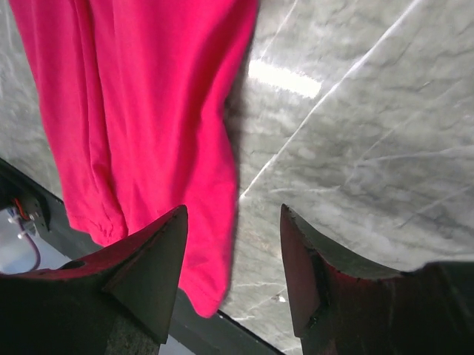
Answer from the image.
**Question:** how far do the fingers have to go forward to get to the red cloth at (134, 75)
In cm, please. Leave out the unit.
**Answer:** 8.4

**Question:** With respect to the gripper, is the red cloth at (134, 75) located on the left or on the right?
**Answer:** left

